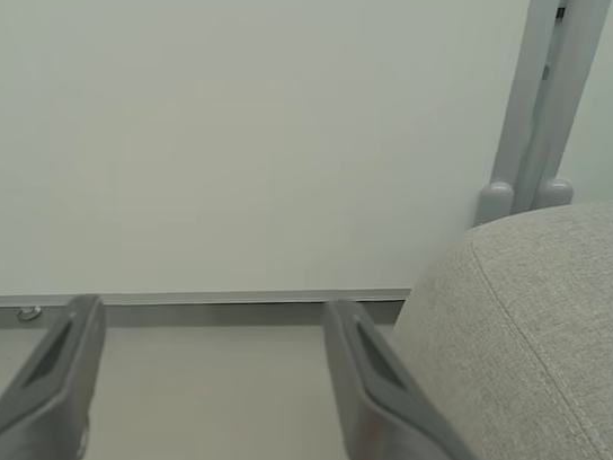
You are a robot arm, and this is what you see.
In camera coordinates, the surface at (444, 348) has a depth of 40 cm.
The depth at the surface at (125, 187) is 69 cm.
From the lens, the surface at (63, 353) is about 8 cm away.
